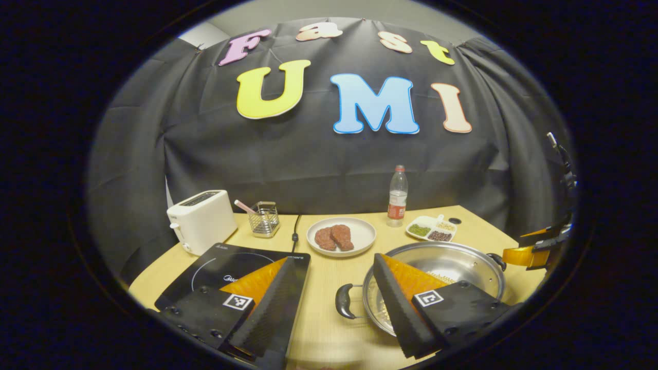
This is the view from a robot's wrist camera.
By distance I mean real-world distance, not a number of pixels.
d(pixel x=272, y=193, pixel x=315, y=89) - 0.533 meters.
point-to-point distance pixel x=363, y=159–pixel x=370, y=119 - 0.184 meters.
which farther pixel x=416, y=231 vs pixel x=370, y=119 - Pixel x=370, y=119.
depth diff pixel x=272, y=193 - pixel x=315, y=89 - 0.121 meters.
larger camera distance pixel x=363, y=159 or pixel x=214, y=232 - Pixel x=363, y=159.
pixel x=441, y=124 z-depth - 0.552 meters.
